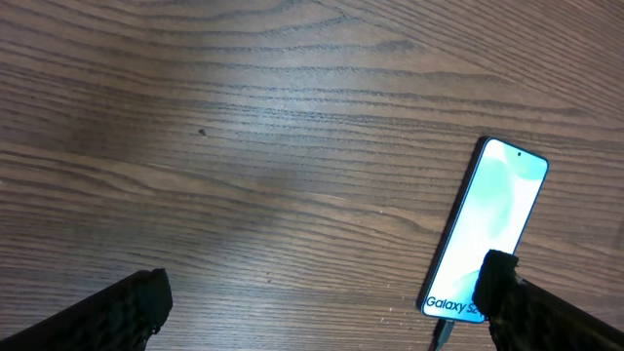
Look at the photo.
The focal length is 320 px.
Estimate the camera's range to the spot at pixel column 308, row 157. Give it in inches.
8.4in
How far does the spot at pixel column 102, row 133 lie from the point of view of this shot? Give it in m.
0.176m
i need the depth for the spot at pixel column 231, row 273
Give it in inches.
8.5in
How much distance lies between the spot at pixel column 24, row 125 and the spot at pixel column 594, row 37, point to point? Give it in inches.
16.3in
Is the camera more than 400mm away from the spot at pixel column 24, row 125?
no
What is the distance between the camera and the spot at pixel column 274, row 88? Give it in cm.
19.8cm
